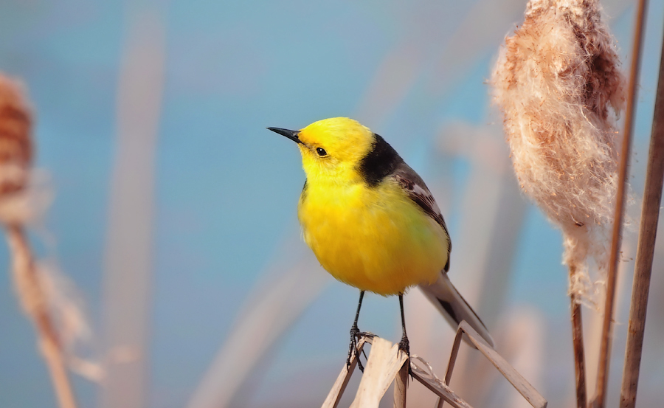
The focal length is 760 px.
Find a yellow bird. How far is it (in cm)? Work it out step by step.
Pixel: (374, 219)
Edge pixels: (308, 126), (491, 345)
Span in the image = √((491 - 308)² + (345 - 126)²) = 285 px
Physical span ≈ 9.8 cm
Distance = focal length × physical span / span in the image = 760 × 9.8 / 285 = 26.1 cm
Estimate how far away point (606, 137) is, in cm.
22.3
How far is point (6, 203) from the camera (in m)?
0.23
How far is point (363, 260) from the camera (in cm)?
25.2
